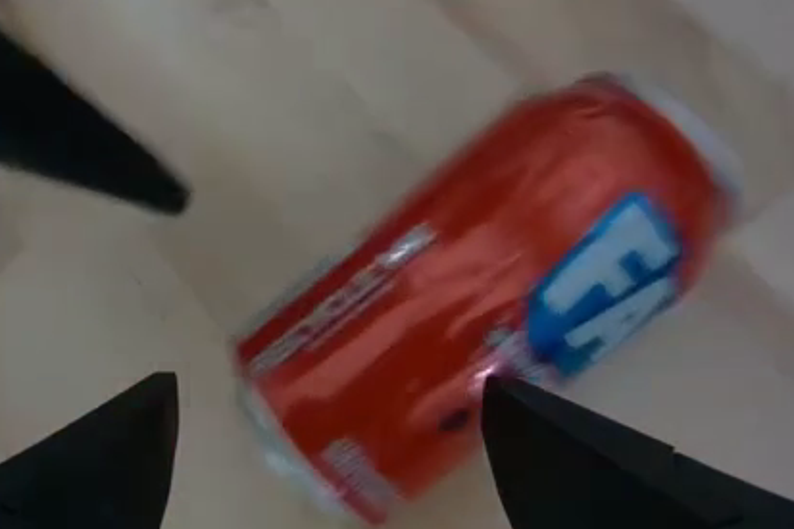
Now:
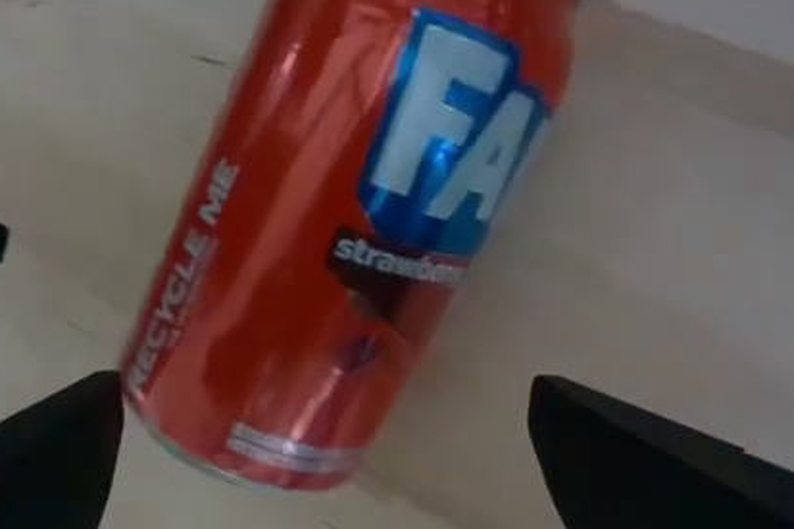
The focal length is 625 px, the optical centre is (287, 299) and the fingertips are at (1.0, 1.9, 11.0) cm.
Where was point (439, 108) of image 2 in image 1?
[613, 266]
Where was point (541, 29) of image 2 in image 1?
[699, 242]
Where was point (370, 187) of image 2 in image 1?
[538, 299]
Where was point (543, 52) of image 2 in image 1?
[693, 258]
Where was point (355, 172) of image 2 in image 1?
[526, 285]
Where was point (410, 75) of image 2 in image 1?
[600, 234]
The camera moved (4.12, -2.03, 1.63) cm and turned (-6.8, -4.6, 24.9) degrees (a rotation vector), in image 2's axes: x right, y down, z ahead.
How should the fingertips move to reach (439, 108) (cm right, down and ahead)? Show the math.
Same point in image 1: (613, 266)
Lens distortion: small
Corrected for the turn = (613, 266) rotated by (6.8, 4.6, -24.9) degrees = (624, 33)
Disparity in x = 624 - 439 = 185 px
Pixels from centre = 624 - 287 = 337 px
Depth = (focal length × move right - pixels from centre × move ahead) / disparity = (625 × 4.12 - 337 × 1.63) / 185 = (2575 - 549.31) / 185 = 2025.69 / 185 = 10.9 cm
Right of the camera = (x - centre x) × depth / focal length = (439 - 287) × 10.9 / 625 = 2.7 cm
Down from the camera = (y - centre y) × depth / focal length = (108 - 299) × 10.9 / 625 = -3.3 cm
Offset = (right, down, depth) - fingertips = (2.7, -3.3, 10.9) - (1.0, 1.9, 11.0) = (1.7, -5.2, -0.1) cm
Between the fingers? no
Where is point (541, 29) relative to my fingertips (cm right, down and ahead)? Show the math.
Same point in image 1: (699, 242)
Lens distortion: small
Corrected for the turn = (699, 242) rotated by (6.8, 4.6, -24.9) degrees = (704, -35)
Disparity in x = 704 - 541 = 163 px
Pixels from centre = 704 - 287 = 417 px
Depth = (focal length × move right - pixels from centre × move ahead) / disparity = (625 × 4.12 - 417 × 1.63) / 163 = (2575 - 679.71) / 163 = 1895.29 / 163 = 11.6 cm
Right of the camera = (x - centre x) × depth / focal length = (541 - 287) × 11.6 / 625 = 4.7 cm
Down from the camera = (y - centre y) × depth / focal length = (29 - 299) × 11.6 / 625 = -5.0 cm
Offset = (right, down, depth) - fingertips = (4.7, -5.0, 11.6) - (1.0, 1.9, 11.0) = (3.7, -6.9, 0.6) cm
Between the fingers? no
